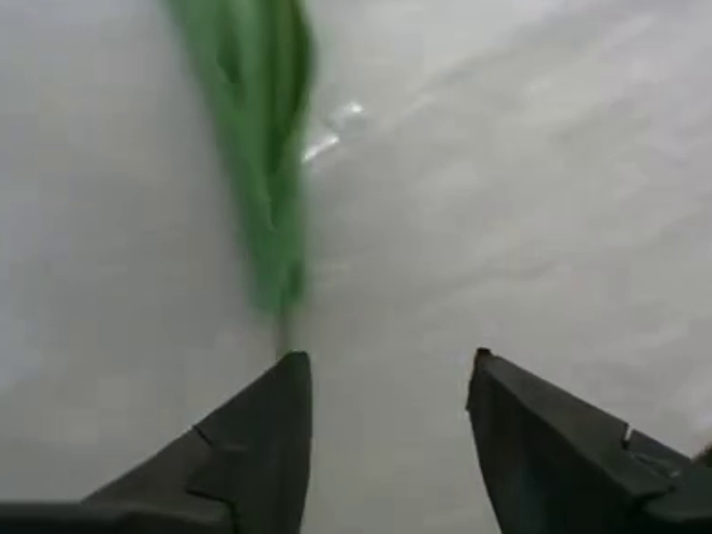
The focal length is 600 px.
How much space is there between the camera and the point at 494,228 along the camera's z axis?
0.164 m

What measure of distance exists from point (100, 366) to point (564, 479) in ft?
0.389

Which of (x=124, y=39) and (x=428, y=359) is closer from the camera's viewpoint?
(x=124, y=39)

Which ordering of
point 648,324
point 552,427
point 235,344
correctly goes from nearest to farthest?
point 552,427 → point 235,344 → point 648,324

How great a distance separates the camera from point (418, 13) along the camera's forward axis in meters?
0.146

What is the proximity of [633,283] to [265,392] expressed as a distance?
13.2cm

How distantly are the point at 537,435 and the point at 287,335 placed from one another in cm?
9.0

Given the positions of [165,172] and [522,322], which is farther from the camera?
[522,322]

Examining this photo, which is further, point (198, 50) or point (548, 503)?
point (198, 50)

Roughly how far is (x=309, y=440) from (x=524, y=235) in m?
0.094

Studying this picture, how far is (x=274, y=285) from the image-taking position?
0.504ft

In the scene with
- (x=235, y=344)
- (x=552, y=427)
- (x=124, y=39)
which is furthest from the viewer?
(x=235, y=344)

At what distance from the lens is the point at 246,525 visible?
0.061m

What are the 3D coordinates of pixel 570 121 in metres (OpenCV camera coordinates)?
(0.057, -0.039, 0.161)

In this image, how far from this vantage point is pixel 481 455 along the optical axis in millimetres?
99

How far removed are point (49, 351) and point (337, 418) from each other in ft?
0.253

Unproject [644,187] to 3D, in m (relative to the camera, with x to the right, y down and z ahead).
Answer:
(0.081, -0.022, 0.171)

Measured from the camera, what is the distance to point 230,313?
153 mm

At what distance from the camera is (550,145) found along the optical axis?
162 mm

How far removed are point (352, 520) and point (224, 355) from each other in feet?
0.212

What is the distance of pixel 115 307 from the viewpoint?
0.480ft

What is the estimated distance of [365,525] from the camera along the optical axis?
177mm

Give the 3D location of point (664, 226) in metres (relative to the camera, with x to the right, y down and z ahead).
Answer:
(0.089, -0.012, 0.176)
